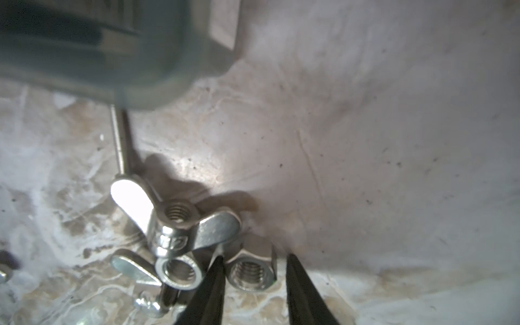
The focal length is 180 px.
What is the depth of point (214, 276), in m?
0.079
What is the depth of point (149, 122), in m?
0.075
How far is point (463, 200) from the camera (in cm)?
7.5
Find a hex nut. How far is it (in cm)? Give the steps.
Location: (250, 255)
Edge pixels: (250, 233), (250, 291)
Apparent size = 291 - 233 = 58 px
Actual size ≈ 2.8 cm
Distance from the camera = focal length × actual size / apparent size = 180 × 2.8 / 58 = 8.7 cm
